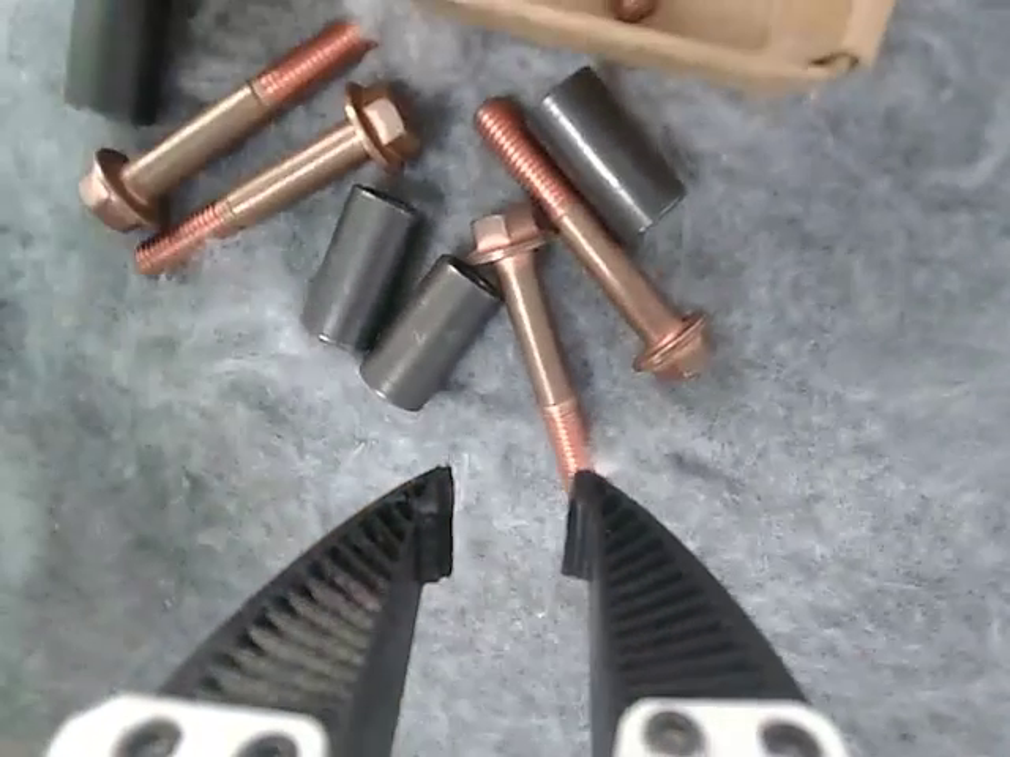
Give your best guess for how wide the dark metal sleeve located at [611, 161] is. Use cm. Just the number.
Answer:
1.8
How far back from the lens is the dark metal sleeve located at [611, 161] (cm)? Just the number.
Answer:
15.0
Give me a length estimate for the dark metal sleeve located at [611, 161]. Use cm. Just the number.
Answer:
3.5
How far off is the copper bolt located at [120, 188] from whoever took this picture (cm)? Just the number.
Answer:
16.4
